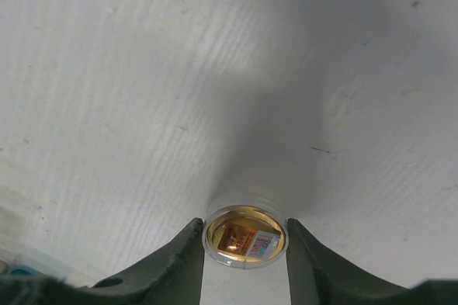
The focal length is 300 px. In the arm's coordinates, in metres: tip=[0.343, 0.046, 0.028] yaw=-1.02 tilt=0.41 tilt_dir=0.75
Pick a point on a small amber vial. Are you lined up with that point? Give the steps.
Small amber vial: at (244, 237)
Going straight down, the gripper lands at: (246, 224)
Gap right in the image ≈ 0.001 m
Gap up in the image ≈ 0.003 m
Image right, in the arm's axes = (cos(yaw), sin(yaw)) = (cos(-1.02), sin(-1.02)) = (0.523, -0.852)
Image up, in the arm's axes = (-sin(yaw), cos(yaw)) = (0.852, 0.523)
Move = gap right * image right + gap up * image up = 0.001 * (0.523, -0.852) + 0.003 * (0.852, 0.523) = (0.003, 0.001) m
New position = tip + move = (0.343, 0.046) + (0.003, 0.001) = (0.346, 0.047) m
Distance to move = sqrt(0.003^2 + 0.001^2) = 0.003 m
Lined up (within 0.02 m)? 0.003 < 0.02, so yes
